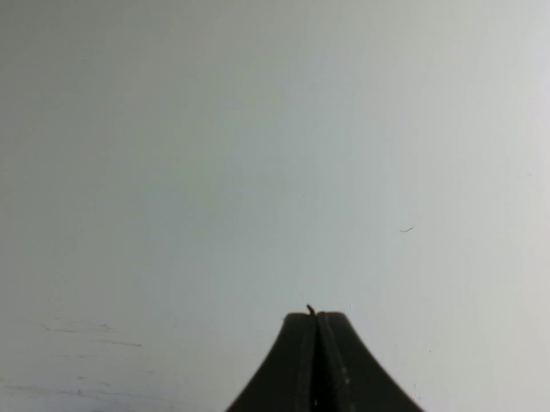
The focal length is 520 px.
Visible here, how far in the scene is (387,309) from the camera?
2.526 ft

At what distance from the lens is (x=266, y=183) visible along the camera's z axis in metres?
0.783

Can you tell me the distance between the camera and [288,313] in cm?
78.2

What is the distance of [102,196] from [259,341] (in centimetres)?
32.5

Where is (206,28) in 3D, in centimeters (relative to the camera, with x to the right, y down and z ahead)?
(-10.2, -26.5, 79.0)

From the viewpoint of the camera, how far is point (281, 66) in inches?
30.69

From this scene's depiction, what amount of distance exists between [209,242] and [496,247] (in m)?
0.427

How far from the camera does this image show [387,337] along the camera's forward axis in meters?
0.770

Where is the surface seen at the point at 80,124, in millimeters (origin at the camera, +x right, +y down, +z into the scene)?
(-294, -124, 809)

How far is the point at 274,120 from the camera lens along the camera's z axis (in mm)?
781

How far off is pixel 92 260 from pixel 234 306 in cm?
22.8

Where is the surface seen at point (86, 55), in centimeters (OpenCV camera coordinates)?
(-28.4, -22.7, 80.8)

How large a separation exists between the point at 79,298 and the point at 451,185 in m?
0.587

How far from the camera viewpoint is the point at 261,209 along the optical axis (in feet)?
2.573

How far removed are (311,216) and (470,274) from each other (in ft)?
0.823

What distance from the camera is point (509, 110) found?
29.59 inches

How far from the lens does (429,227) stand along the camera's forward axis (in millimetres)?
764

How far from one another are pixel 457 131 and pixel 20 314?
0.719 meters
